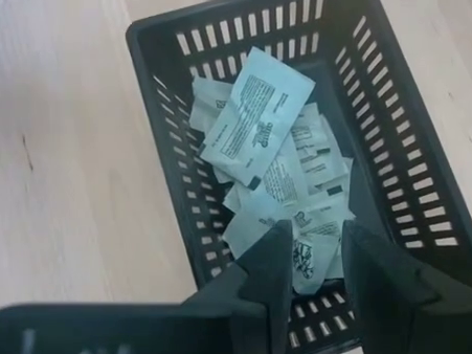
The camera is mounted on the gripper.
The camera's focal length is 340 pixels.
### teleop check: sideways distance from claw to the black slatted bin seen at (330,36) (mm)?
Right 16 mm.

### how far to the packet seen at (246,135) from the fingertips
[a] 84 mm [b] 40 mm
[a]

### Project the fingertip-to-black slatted bin seen at (330,36) vector onto the approach axis: how long is it?
[a] 197 mm [b] 365 mm [c] 107 mm
[c]

